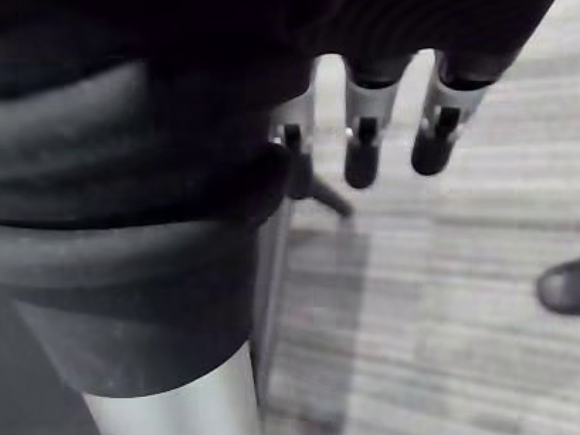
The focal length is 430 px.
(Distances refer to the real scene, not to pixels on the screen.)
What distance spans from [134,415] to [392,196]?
600 mm

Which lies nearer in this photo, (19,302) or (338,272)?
(19,302)

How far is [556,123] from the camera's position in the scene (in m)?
0.55

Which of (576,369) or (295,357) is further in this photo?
(295,357)

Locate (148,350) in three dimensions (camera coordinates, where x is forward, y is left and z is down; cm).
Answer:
(6.9, 2.2, 2.1)

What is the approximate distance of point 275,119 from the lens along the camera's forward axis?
4.94 inches

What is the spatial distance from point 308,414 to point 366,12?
673 millimetres

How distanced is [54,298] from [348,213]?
62.8 cm

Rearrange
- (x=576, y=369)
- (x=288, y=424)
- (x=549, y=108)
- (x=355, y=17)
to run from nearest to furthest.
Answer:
(x=355, y=17) → (x=576, y=369) → (x=549, y=108) → (x=288, y=424)

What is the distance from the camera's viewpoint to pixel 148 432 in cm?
7.7

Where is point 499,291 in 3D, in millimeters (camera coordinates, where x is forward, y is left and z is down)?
(541, -276, 97)

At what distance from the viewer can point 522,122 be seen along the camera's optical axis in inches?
22.37

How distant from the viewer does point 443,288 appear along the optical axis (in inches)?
22.77

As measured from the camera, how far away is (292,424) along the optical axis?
66.6 centimetres

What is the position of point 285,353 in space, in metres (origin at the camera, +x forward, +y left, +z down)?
(0.697, 0.007, 0.223)

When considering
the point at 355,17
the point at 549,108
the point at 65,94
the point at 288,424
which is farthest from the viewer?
the point at 288,424

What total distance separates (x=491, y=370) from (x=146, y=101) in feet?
1.94

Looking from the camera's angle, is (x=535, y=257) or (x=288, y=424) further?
(x=288, y=424)

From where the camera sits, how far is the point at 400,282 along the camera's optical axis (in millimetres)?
612

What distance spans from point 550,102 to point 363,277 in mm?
351

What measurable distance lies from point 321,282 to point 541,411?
344 mm

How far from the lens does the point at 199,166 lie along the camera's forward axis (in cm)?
5.9

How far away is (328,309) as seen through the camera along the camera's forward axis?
668 millimetres
